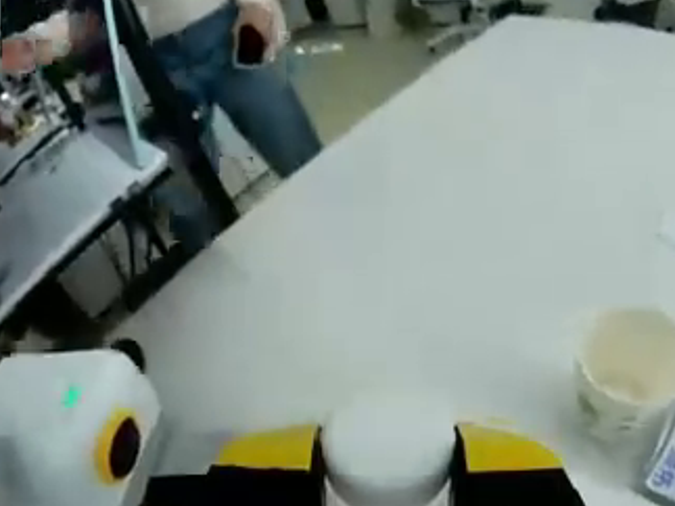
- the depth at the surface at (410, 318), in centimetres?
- 37.3 centimetres.
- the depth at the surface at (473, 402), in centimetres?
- 29.8 centimetres.
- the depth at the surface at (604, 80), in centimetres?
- 55.5 centimetres.
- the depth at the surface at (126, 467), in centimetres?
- 12.3 centimetres.
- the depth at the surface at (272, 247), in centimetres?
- 50.5 centimetres.
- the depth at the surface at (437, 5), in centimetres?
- 258.0 centimetres.
